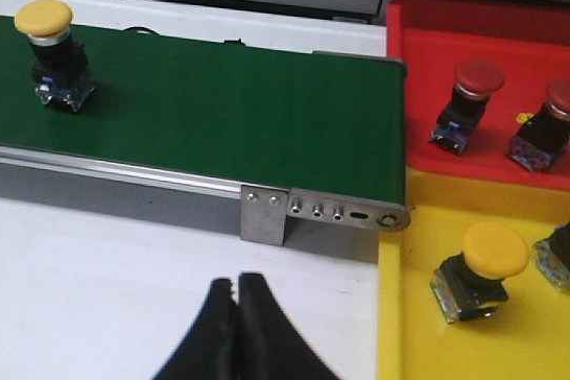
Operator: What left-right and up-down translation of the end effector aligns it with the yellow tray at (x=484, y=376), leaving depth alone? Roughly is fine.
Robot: right 16cm / down 16cm
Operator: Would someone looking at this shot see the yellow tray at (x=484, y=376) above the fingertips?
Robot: no
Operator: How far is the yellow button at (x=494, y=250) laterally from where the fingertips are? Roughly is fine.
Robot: right 15cm
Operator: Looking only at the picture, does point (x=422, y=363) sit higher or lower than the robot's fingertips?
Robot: lower
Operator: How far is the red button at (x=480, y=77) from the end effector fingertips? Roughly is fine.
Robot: 36cm
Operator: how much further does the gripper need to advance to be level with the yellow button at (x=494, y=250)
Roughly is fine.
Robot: 17cm
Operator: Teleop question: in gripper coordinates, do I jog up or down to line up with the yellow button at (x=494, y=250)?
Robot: down
